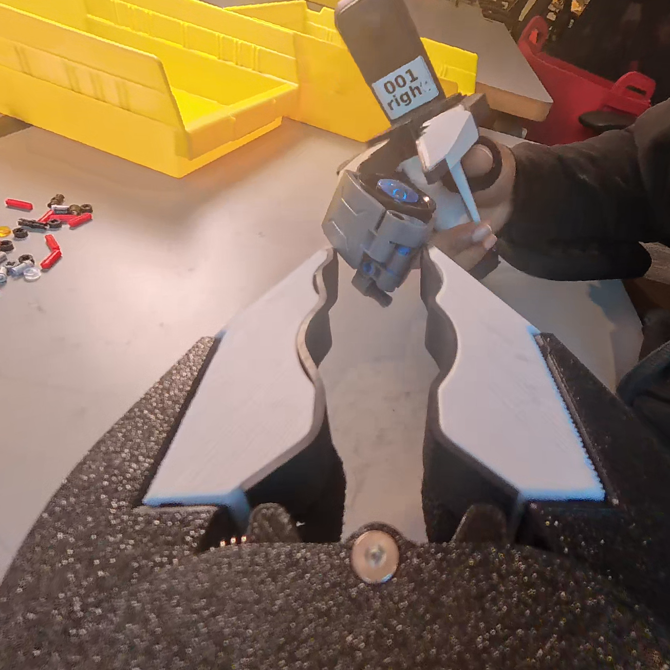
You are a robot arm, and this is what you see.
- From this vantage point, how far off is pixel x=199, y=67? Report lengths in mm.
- 494 millimetres.
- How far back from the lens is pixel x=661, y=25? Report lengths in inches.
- 35.9 inches.
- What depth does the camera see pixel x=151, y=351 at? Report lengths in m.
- 0.251 metres.
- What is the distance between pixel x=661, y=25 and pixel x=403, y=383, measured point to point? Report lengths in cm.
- 134.4 centimetres.
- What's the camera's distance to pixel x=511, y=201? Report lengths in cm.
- 31.4 centimetres.
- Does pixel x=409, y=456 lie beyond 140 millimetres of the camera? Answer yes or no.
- Yes.
